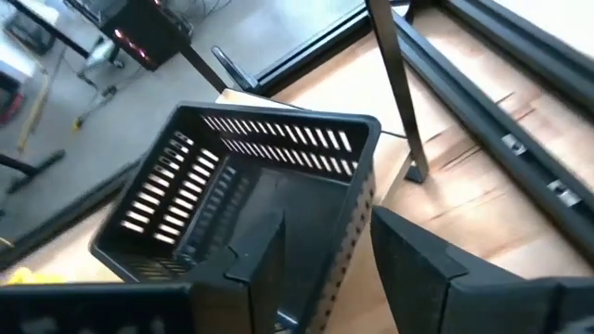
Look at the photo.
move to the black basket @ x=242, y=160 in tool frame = Left: 61 mm / down: 27 mm / forward: 142 mm
